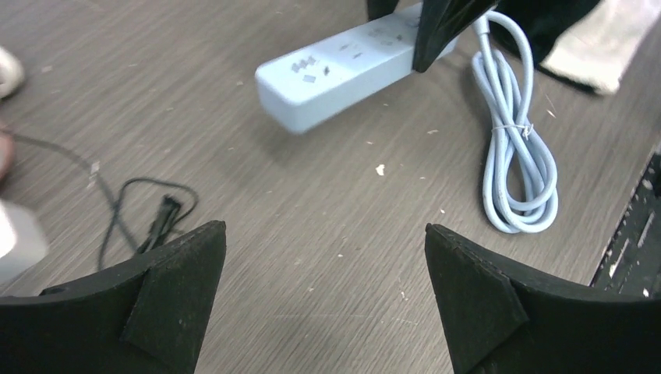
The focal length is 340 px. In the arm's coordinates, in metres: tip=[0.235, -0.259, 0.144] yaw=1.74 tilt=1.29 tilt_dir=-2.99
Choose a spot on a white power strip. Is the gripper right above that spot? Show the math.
White power strip: at (315, 81)
Going straight down, the gripper lands at: (318, 276)
Offset right in the picture ≈ -0.005 m
Offset up in the picture ≈ 0.097 m
Picture right, in the arm's axes = (cos(yaw), sin(yaw)) = (cos(1.74), sin(1.74)) = (-0.168, 0.986)
Picture up, in the arm's axes = (-sin(yaw), cos(yaw)) = (-0.986, -0.168)
Move = offset right × picture right + offset up × picture up = -0.005 × (-0.168, 0.986) + 0.097 × (-0.986, -0.168) = (-0.095, -0.021) m
New position = tip + move = (0.235, -0.259) + (-0.095, -0.021) = (0.140, -0.280) m
Distance to move = √((-0.095)² + (-0.021)²) = 0.097 m
Lined up (within 0.02 m)? 0.097 ≥ 0.02, so no
